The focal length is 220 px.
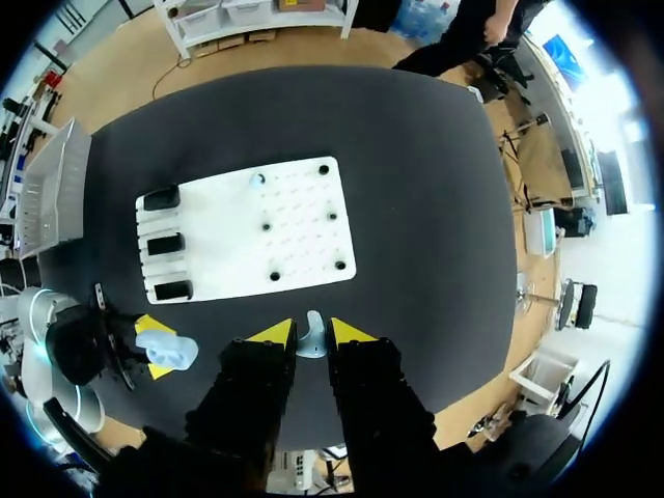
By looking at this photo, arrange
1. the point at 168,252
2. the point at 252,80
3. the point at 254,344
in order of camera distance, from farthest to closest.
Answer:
1. the point at 252,80
2. the point at 168,252
3. the point at 254,344

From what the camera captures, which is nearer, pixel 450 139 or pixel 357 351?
pixel 357 351

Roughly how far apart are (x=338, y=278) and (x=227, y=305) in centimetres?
14.7

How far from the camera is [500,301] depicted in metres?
0.306

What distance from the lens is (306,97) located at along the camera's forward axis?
26.8 cm

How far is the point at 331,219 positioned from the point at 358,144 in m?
0.113

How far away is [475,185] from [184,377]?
1.882 ft

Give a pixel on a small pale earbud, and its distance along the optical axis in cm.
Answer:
(312, 336), 9.5 cm

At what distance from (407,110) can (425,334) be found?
0.352 m

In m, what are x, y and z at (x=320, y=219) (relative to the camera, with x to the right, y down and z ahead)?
(0.001, -0.027, 0.264)

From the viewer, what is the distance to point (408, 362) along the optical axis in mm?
284

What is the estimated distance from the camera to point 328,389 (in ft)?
0.892

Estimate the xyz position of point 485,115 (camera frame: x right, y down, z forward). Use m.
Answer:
(0.351, -0.268, 0.305)

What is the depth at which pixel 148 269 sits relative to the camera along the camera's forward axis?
0.239 metres

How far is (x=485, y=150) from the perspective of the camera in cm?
30.1

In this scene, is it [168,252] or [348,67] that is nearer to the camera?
[168,252]

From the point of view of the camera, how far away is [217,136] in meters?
0.257

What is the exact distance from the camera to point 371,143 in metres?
0.276
